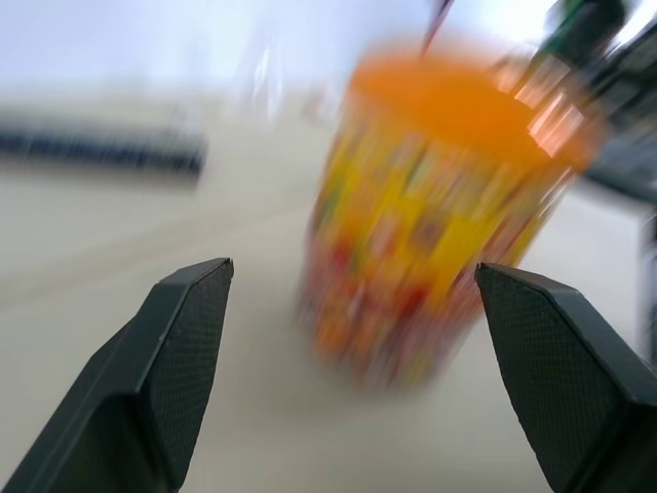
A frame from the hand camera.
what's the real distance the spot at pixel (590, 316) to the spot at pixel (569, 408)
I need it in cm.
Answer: Roughly 1.6 centimeters.
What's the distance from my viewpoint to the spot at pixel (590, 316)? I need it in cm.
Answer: I'd estimate 6.9 centimeters.
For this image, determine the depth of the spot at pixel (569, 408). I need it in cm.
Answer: 6.7 centimeters or so.
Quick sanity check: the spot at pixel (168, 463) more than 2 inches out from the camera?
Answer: yep
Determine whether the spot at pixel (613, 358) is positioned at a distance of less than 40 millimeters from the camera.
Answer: nope
